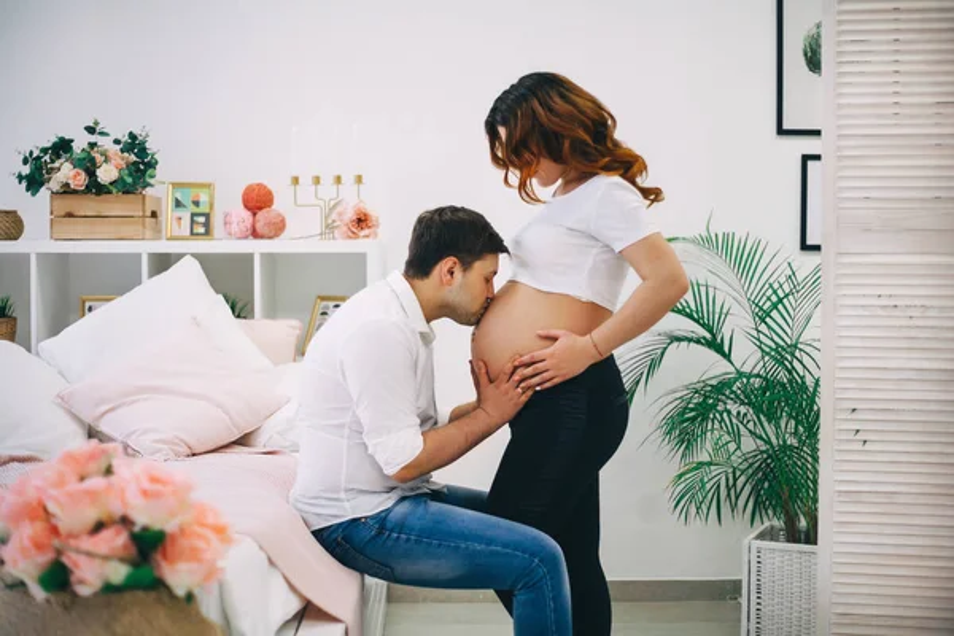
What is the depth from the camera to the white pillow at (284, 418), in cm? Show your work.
Edge pixels: (280, 364), (277, 451)
Actual size across the line of sight ≈ 24.2 cm
Size in the image = √((280 - 277)² + (451 - 364)²) = 87 px
Focal length ≈ 910 px
Depth = focal length × actual size / size in the image = 910 × 24.2 / 87 = 253.1 cm
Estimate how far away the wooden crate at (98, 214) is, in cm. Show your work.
Edge pixels: (49, 216), (160, 216)
Actual size across the line of sight ≈ 35.5 cm
Size in the image = 160 - 49 = 111 px
Depth = focal length × actual size / size in the image = 910 × 35.5 / 111 = 291.0 cm
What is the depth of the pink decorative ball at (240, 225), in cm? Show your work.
Edge pixels: (240, 207), (240, 239)
Actual size across the line of sight ≈ 10.4 cm
Size in the image = 239 - 207 = 32 px
Depth = focal length × actual size / size in the image = 910 × 10.4 / 32 = 295.8 cm
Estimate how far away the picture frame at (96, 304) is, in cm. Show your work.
Edge pixels: (79, 317), (117, 296)
Actual size across the line of sight ≈ 14.4 cm
Size in the image = √((117 - 79)² + (317 - 296)²) = 43 px
Depth = focal length × actual size / size in the image = 910 × 14.4 / 43 = 304.7 cm
